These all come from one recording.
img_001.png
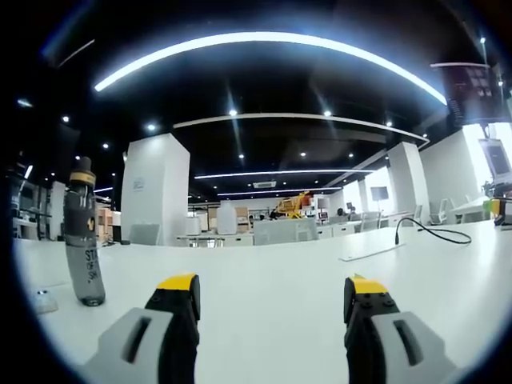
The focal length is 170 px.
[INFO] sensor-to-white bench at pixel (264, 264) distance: 0.6 meters
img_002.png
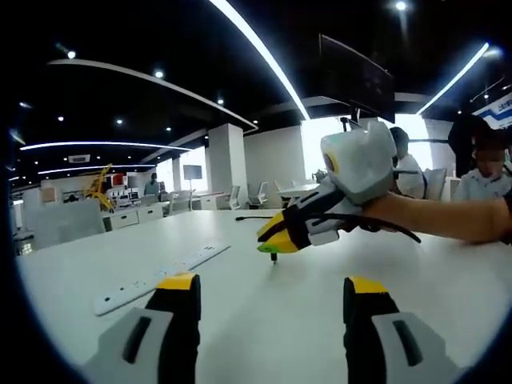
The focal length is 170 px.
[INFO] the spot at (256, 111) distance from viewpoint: 4.0 meters
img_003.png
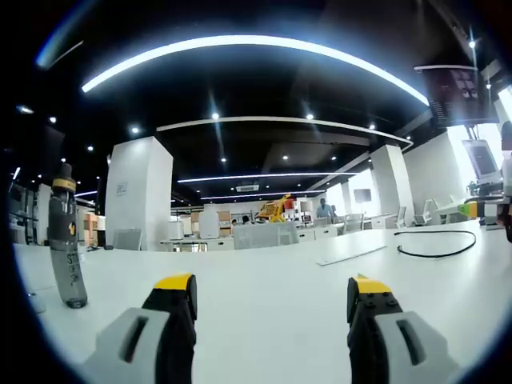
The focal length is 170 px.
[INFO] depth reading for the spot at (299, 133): 3.6 meters
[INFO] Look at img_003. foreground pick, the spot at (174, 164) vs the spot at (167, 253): the spot at (167, 253)
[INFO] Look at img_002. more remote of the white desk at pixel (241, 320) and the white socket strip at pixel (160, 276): the white socket strip
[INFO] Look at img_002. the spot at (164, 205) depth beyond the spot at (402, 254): 2.0 meters
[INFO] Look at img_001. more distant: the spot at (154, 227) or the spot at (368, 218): the spot at (368, 218)
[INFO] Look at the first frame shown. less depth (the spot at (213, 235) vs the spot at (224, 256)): the spot at (224, 256)
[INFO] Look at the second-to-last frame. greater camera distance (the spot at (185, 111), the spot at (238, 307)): the spot at (185, 111)
